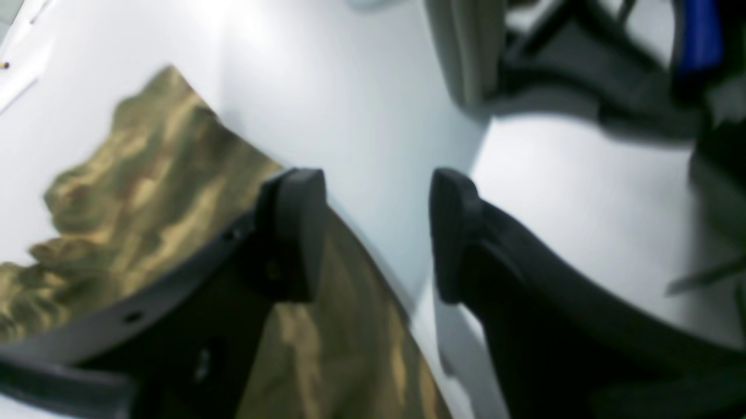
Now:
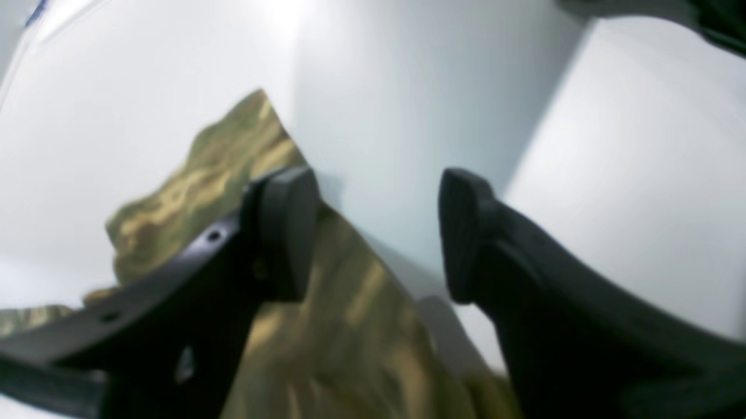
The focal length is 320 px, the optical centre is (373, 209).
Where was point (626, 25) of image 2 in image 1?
[522, 133]
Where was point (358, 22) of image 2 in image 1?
[278, 125]
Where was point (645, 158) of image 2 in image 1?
hidden
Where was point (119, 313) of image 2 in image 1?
on the gripper
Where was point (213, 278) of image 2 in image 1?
on the gripper
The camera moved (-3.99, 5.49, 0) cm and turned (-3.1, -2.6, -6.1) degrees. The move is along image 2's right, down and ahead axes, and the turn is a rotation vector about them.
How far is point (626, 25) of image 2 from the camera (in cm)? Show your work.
Same point in image 1: (522, 133)
Lens distortion: small
Without the rotation = (522, 133) rotated by (3.1, 2.6, 6.1) degrees = (551, 130)
Shift in y = 130 - 25 = 105 px
Pixels from centre = 130 - 209 = -79 px
Depth = (focal length · move down - pixels from centre · move ahead) / shift = (320 · 5.49 - (-79) · 0) / 105 = (1756.8 - 0) / 105 = 1756.8 / 105 = 16.7 cm
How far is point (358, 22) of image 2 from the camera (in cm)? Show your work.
Same point in image 1: (278, 125)
Lens distortion: small
Without the rotation = (278, 125) rotated by (3.1, 2.6, 6.1) degrees = (303, 98)
Shift in y = 98 - 22 = 76 px
Pixels from centre = 98 - 209 = -111 px
Depth = (focal length · move down - pixels from centre · move ahead) / shift = (320 · 5.49 - (-111) · 0) / 76 = (1756.8 - 0) / 76 = 1756.8 / 76 = 23.1 cm
